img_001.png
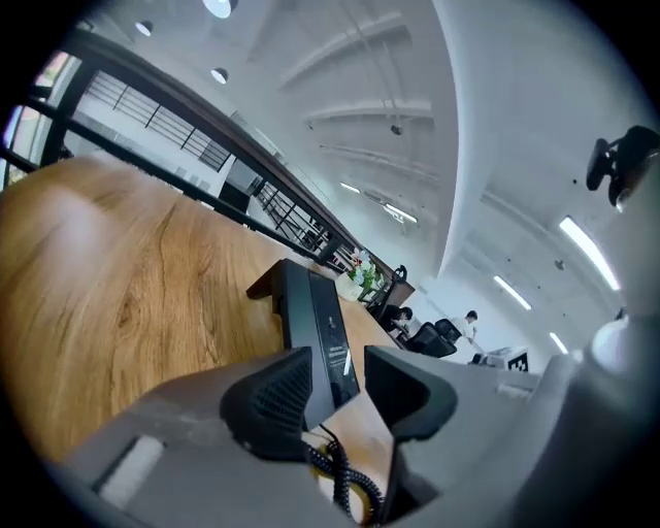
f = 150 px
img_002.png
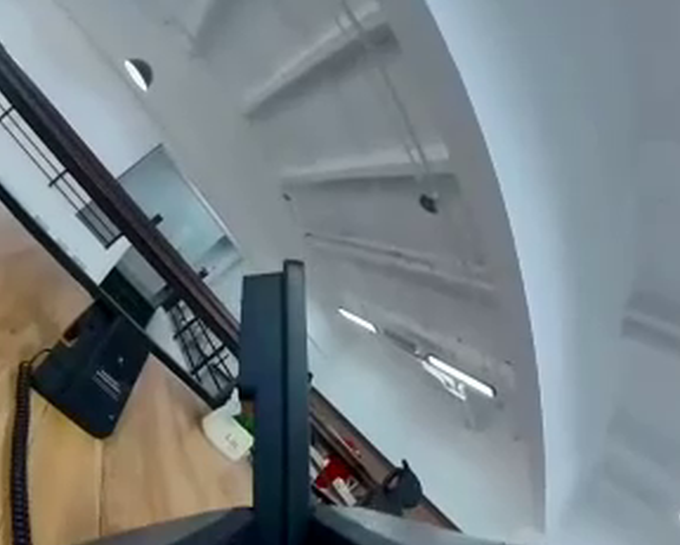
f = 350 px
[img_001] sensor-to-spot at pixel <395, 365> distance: 6.5 centimetres
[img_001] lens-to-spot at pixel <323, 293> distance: 24.3 centimetres
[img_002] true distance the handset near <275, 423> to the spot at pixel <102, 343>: 44.7 centimetres
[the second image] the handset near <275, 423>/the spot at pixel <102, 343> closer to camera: the handset near <275, 423>
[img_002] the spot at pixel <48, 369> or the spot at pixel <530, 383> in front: the spot at pixel <48, 369>
